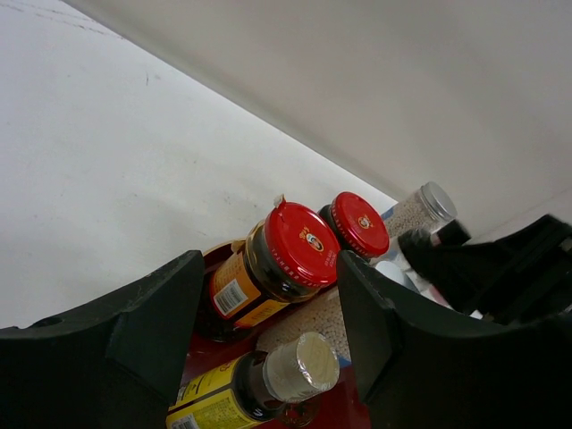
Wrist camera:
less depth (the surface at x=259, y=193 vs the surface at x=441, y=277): The surface at x=441, y=277.
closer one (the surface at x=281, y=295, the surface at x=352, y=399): The surface at x=281, y=295.
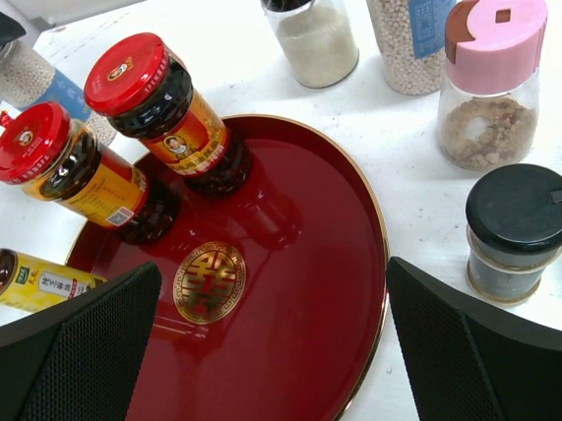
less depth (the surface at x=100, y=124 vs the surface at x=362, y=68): The surface at x=362, y=68.
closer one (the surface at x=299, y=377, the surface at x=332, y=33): The surface at x=299, y=377.
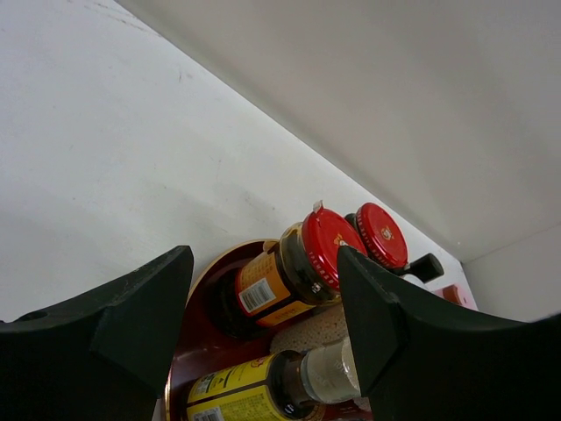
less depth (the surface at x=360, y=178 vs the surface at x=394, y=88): The surface at x=394, y=88.
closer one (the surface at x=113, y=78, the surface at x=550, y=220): The surface at x=113, y=78.
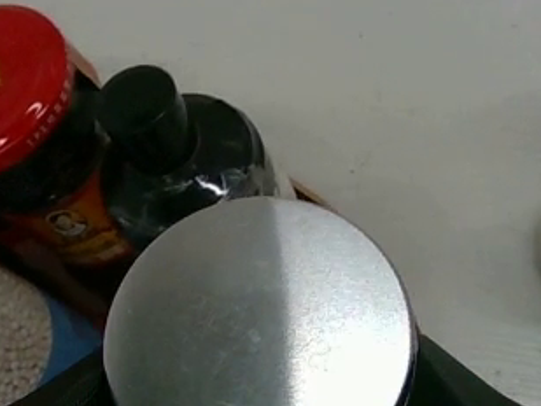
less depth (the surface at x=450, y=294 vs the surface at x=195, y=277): The surface at x=195, y=277.
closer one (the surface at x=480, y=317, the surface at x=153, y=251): The surface at x=153, y=251.
